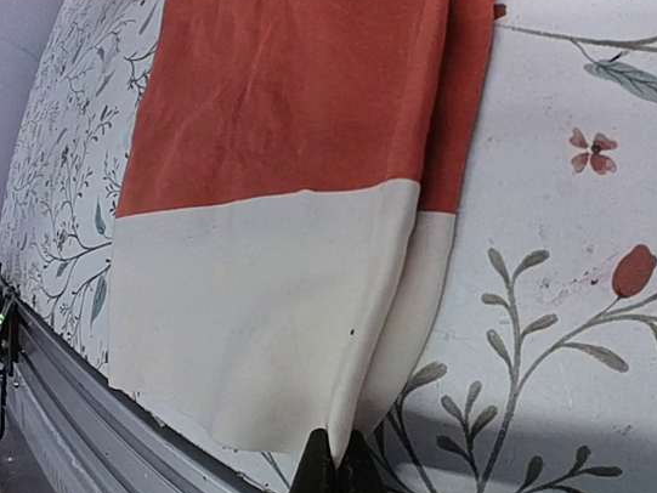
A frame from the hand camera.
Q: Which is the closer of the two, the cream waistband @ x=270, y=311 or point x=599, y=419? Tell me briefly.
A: Between the cream waistband @ x=270, y=311 and point x=599, y=419, the one closer to the camera is point x=599, y=419.
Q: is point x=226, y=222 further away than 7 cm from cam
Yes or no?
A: yes
